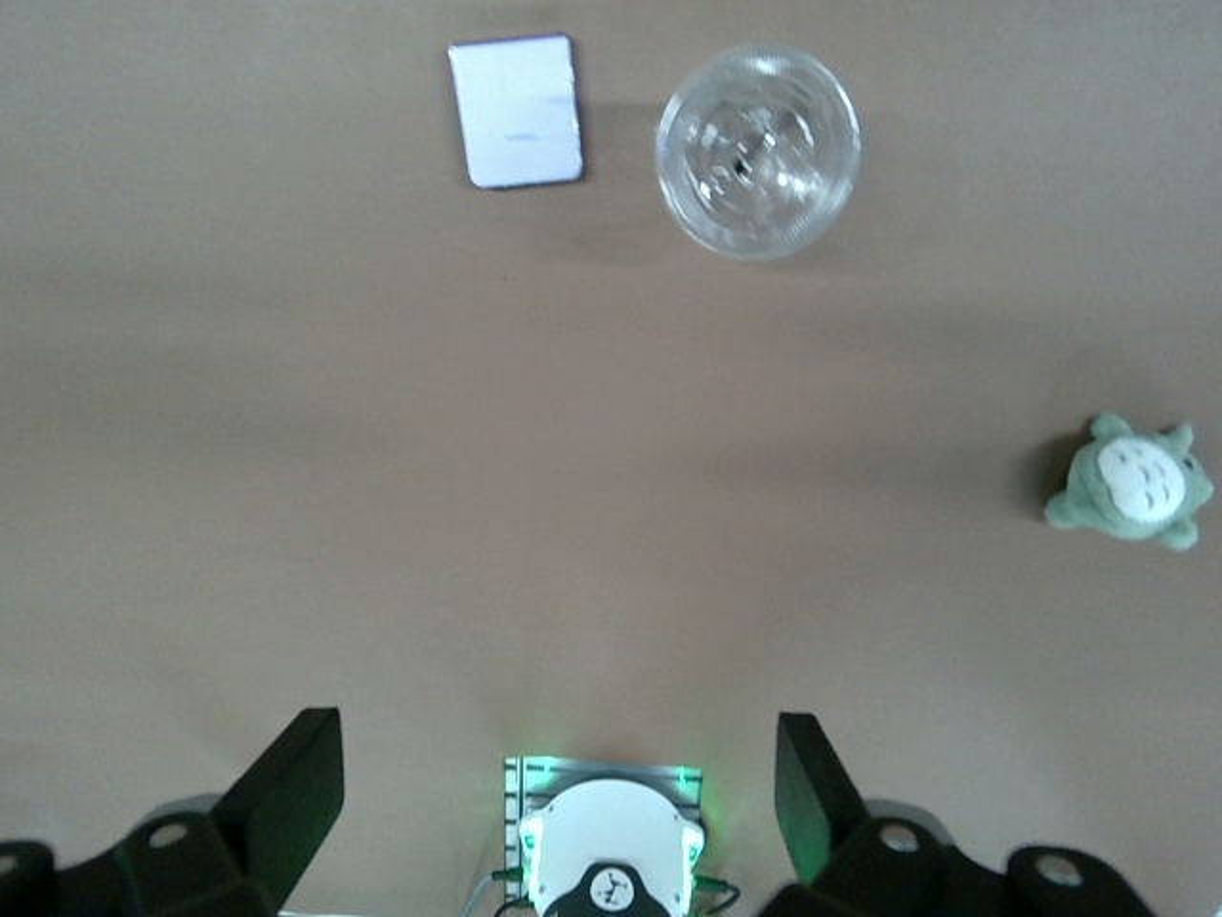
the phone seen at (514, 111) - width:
79 millimeters
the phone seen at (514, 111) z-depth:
480 millimeters
